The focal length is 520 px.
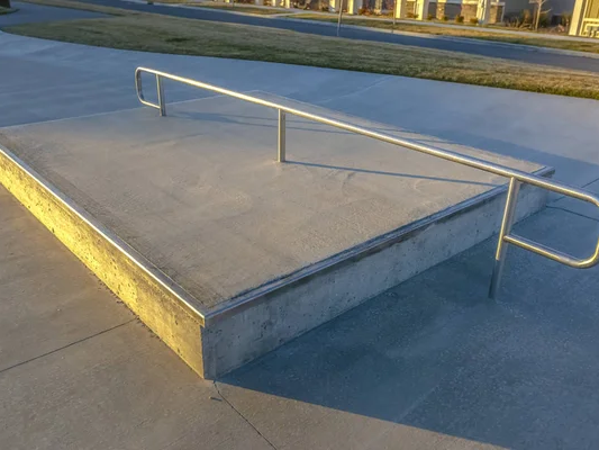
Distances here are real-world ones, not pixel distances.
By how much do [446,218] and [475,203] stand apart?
15.6 inches

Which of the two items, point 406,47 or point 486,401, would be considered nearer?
point 486,401

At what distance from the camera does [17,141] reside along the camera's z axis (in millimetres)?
5259

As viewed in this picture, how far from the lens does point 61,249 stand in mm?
4021

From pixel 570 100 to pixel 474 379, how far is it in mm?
7770

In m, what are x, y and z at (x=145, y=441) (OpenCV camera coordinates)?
(-0.71, 0.99, 2.40)

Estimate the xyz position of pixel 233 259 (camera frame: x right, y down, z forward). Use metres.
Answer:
(-0.40, 0.21, 3.18)

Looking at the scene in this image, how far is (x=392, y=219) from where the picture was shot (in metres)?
3.68

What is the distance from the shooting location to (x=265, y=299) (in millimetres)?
2820

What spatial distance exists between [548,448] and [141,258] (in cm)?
237

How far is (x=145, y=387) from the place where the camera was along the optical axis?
2.70 metres

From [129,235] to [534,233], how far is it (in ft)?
10.7

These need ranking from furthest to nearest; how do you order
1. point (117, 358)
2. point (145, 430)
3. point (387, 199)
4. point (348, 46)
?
1. point (348, 46)
2. point (387, 199)
3. point (117, 358)
4. point (145, 430)

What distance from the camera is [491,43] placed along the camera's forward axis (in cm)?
2412

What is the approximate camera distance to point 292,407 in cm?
262

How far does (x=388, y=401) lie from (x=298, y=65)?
34.4 ft

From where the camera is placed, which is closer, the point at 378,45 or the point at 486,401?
the point at 486,401

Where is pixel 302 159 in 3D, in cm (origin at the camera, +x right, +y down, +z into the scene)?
(3, -63, 498)

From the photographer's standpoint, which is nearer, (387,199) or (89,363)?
(89,363)

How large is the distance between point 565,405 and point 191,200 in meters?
2.80

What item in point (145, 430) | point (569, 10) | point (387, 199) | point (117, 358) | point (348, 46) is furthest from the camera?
point (569, 10)

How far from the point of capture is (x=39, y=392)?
2.66 m

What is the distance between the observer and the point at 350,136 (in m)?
5.75
